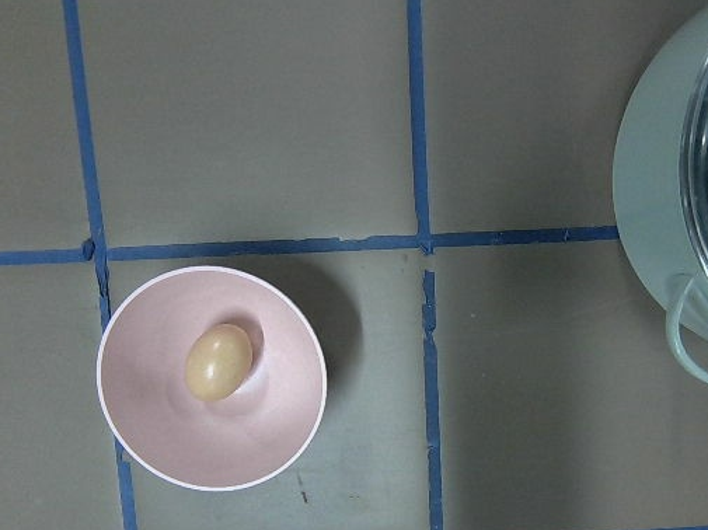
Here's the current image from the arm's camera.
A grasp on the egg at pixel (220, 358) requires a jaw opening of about 2 inches.
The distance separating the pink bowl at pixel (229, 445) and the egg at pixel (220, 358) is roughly 3 inches.
